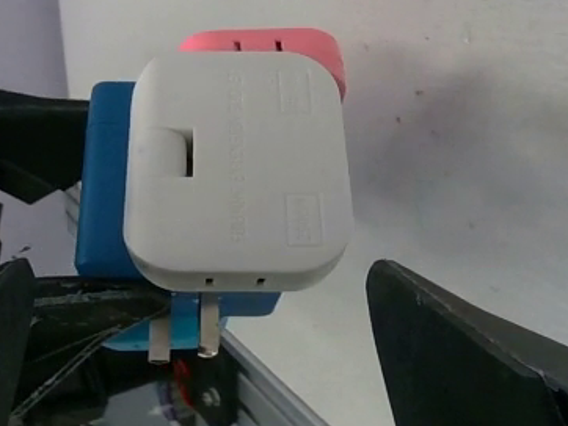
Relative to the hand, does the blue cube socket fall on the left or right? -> Left.
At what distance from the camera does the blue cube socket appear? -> 6.4 inches.
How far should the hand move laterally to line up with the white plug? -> Right by 0.4 inches.
